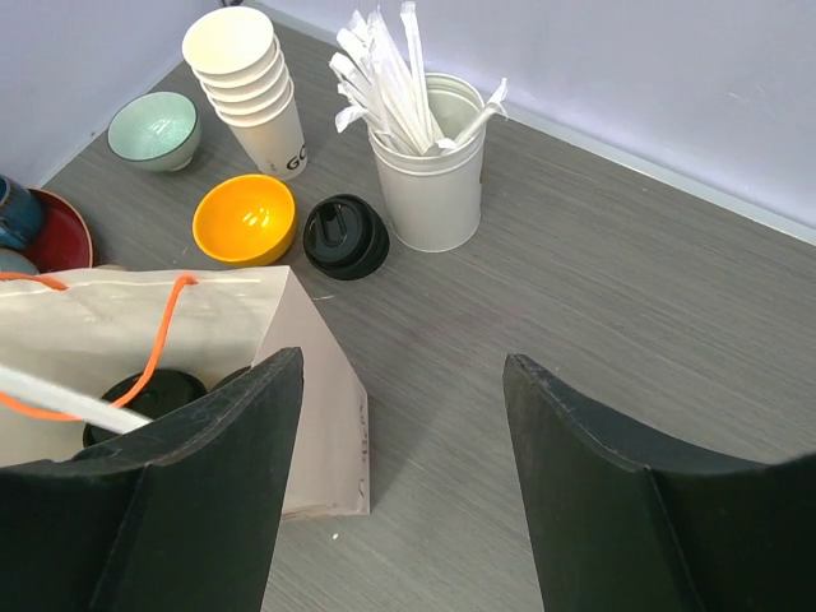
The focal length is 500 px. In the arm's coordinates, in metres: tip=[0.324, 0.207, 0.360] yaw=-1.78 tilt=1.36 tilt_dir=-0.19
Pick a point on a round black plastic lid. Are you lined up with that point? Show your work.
Round black plastic lid: pixel (347, 242)
Spot straight below the gripper: (436, 500)
Error right in the image ≈ -0.086 m
Error up in the image ≈ 0.246 m
Image right, in the arm's axes = (cos(yaw), sin(yaw)) = (cos(-1.78), sin(-1.78)) = (-0.208, -0.978)
Image up, in the arm's axes = (-sin(yaw), cos(yaw)) = (0.978, -0.208)
Move = error right · image right + error up · image up = -0.086 · (-0.208, -0.978) + 0.246 · (0.978, -0.208) = (0.258, 0.033) m
Goal = tip + move = (0.324, 0.207) + (0.258, 0.033) = (0.582, 0.240) m
Distance to move = √(0.258² + 0.033²) = 0.260 m
Lined up (within 0.02 m)? 0.260 ≥ 0.02, so no
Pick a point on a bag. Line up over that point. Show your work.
Bag: pixel (83, 337)
Spot straight below the gripper: (436, 500)
Error right in the image ≈ -0.223 m
Error up in the image ≈ 0.077 m
Image right, in the arm's axes = (cos(yaw), sin(yaw)) = (cos(-1.78), sin(-1.78)) = (-0.208, -0.978)
Image up, in the arm's axes = (-sin(yaw), cos(yaw)) = (0.978, -0.208)
Move = error right · image right + error up · image up = -0.223 · (-0.208, -0.978) + 0.077 · (0.978, -0.208) = (0.122, 0.202) m
Goal = tip + move = (0.324, 0.207) + (0.122, 0.202) = (0.446, 0.409) m
Distance to move = √(0.122² + 0.202²) = 0.236 m
Already lined up (within 0.02 m)? 0.236 ≥ 0.02, so no
